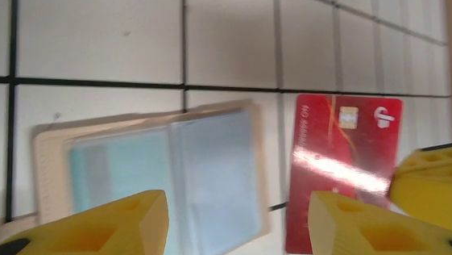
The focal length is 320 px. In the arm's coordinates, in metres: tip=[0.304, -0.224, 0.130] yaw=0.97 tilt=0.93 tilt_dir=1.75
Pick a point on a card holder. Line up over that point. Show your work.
Card holder: pixel (151, 181)
Where the gripper would land: (99, 172)
Error right in the picture ≈ 0.030 m
Error up in the picture ≈ -0.007 m
Picture right, in the arm's axes = (cos(yaw), sin(yaw)) = (cos(0.97), sin(0.97)) = (0.565, 0.825)
Picture up, in the arm's axes = (-sin(yaw), cos(yaw)) = (-0.825, 0.565)
Move = error right · picture right + error up · picture up = 0.030 · (0.565, 0.825) + (-0.007) · (-0.825, 0.565) = (0.023, 0.021) m
Target = tip + move = (0.304, -0.224) + (0.023, 0.021) = (0.327, -0.203) m
Distance to move = √(0.023² + 0.021²) = 0.031 m
Lined up before moving (within 0.02 m)? 0.031 ≥ 0.02, so no
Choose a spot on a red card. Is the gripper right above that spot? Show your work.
Red card: pixel (343, 164)
Where the gripper would land: (99, 172)
Error right in the picture ≈ 0.083 m
Error up in the picture ≈ 0.006 m
Picture right, in the arm's axes = (cos(yaw), sin(yaw)) = (cos(0.97), sin(0.97)) = (0.565, 0.825)
Picture up, in the arm's axes = (-sin(yaw), cos(yaw)) = (-0.825, 0.565)
Move = error right · picture right + error up · picture up = 0.083 · (0.565, 0.825) + 0.006 · (-0.825, 0.565) = (0.042, 0.072) m
Target = tip + move = (0.304, -0.224) + (0.042, 0.072) = (0.346, -0.152) m
Distance to move = √(0.042² + 0.072²) = 0.083 m
Lined up (within 0.02 m)? 0.083 ≥ 0.02, so no
